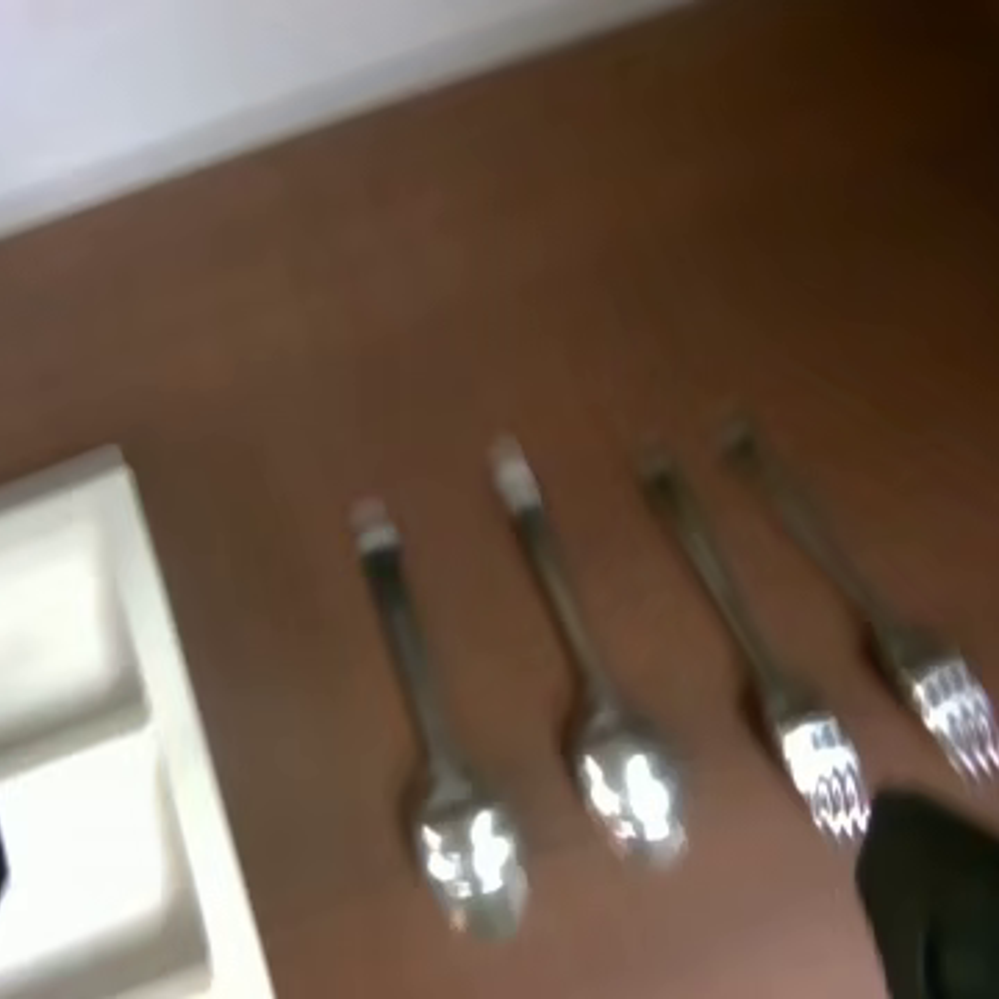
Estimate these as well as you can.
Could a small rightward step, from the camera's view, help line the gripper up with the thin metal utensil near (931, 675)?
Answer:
yes
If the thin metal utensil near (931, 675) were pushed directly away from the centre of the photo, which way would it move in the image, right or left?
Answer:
right
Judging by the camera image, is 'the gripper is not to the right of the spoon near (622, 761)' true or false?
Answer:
true
